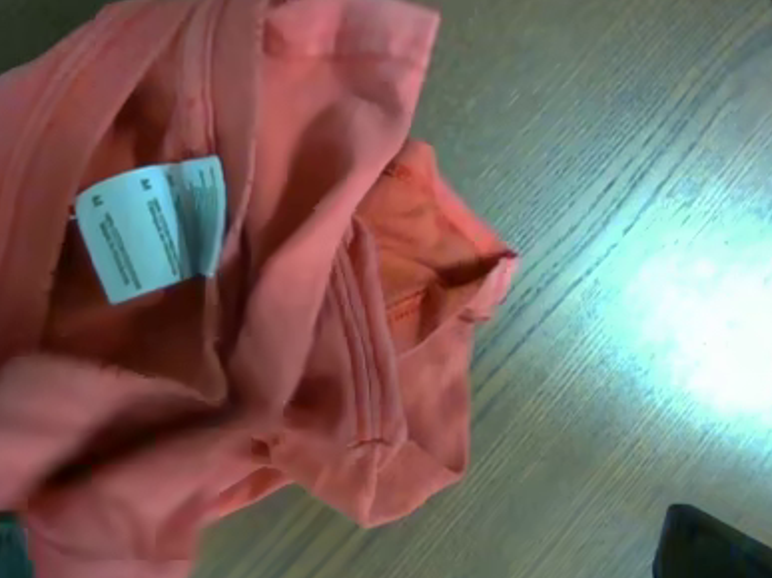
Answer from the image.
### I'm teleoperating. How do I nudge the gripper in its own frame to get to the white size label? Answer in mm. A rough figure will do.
left: 51 mm, up: 23 mm, forward: 89 mm

